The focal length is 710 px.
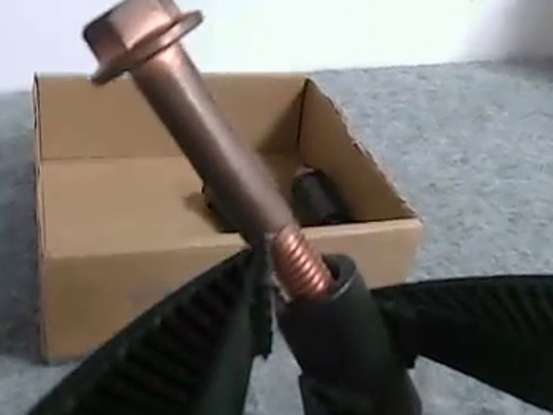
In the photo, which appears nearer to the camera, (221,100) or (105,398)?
(105,398)

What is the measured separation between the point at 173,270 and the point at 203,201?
116mm

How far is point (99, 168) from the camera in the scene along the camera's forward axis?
0.391m

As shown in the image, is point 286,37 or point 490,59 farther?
point 490,59

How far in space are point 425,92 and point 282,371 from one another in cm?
29.1

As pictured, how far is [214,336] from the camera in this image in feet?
0.330

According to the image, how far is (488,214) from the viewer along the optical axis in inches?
15.37

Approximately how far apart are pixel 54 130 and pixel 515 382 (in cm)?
29.6

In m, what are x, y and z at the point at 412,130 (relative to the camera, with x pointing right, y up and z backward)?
(0.090, 0.050, -0.464)

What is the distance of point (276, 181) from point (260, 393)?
0.477 feet

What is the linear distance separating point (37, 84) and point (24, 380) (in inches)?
5.96

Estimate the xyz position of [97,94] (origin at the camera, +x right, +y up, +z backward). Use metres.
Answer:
(-0.093, 0.059, -0.372)

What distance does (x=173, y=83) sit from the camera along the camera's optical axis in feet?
0.376

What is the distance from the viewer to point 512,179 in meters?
0.423

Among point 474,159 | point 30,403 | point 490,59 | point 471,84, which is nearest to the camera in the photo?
point 30,403

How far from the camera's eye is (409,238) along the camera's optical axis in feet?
0.973

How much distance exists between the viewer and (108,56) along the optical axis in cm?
11.2

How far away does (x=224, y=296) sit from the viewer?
11.1 centimetres

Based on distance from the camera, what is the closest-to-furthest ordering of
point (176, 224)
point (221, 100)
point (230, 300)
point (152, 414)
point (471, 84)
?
point (152, 414)
point (230, 300)
point (176, 224)
point (221, 100)
point (471, 84)

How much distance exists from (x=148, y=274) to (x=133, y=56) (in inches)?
6.26

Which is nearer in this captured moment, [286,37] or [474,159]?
[474,159]

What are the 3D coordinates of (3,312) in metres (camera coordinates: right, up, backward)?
(-0.111, -0.042, -0.304)

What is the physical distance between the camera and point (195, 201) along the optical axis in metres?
0.375
